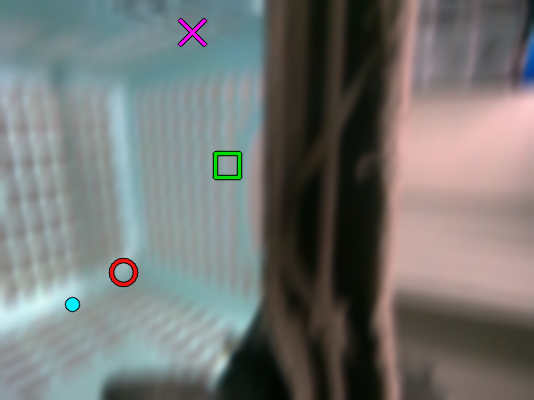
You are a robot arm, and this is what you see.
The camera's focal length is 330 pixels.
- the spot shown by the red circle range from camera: 35.3 cm
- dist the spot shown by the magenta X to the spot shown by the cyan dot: 26.0 cm
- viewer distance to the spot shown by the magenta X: 21.6 cm
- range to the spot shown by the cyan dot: 30.7 cm
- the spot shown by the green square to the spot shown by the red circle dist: 17.6 cm
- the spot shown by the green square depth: 27.9 cm
